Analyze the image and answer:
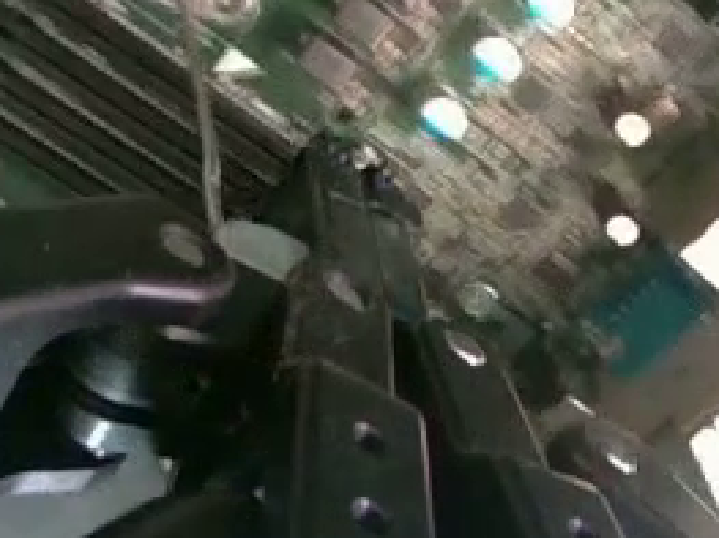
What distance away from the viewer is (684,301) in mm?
230

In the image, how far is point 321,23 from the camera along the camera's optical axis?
20.6 cm

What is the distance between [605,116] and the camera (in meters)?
0.22

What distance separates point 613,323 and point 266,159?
0.274 ft

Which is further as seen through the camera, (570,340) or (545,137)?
(570,340)

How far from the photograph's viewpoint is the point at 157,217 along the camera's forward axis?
0.361 ft

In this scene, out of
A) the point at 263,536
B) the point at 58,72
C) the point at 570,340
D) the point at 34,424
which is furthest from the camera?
the point at 570,340

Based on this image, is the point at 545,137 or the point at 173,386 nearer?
the point at 173,386

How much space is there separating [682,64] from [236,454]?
0.14 m

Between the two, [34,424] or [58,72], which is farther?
[58,72]

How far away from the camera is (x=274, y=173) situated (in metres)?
0.22

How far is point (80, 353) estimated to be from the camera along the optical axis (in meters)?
0.10

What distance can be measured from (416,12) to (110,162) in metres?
0.07

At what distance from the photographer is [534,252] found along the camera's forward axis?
235 millimetres

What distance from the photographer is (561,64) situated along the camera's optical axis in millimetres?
213

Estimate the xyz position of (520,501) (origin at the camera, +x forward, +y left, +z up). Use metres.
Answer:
(0.095, -0.014, -0.020)

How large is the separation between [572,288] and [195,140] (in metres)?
0.09

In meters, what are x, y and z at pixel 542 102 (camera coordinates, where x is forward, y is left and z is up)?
(0.216, -0.035, 0.033)

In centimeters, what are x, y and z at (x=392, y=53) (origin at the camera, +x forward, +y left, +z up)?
(20.9, -0.6, 4.1)

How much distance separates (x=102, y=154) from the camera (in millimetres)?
216

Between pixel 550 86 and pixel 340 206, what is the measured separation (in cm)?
8.5

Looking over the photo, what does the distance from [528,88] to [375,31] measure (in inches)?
1.34

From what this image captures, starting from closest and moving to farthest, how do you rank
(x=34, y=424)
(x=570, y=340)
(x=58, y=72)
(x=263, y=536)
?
(x=263, y=536) → (x=34, y=424) → (x=58, y=72) → (x=570, y=340)
